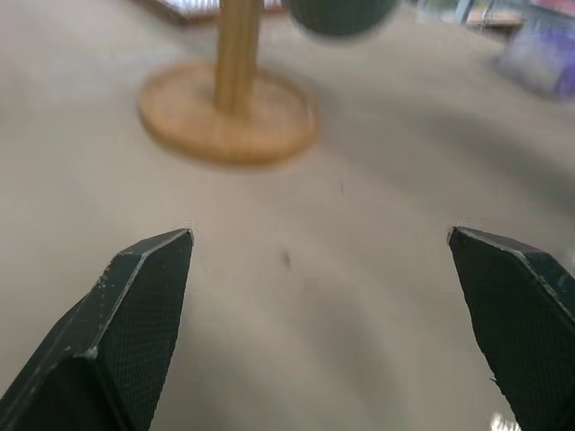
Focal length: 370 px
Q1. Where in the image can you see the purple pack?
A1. (x=551, y=61)

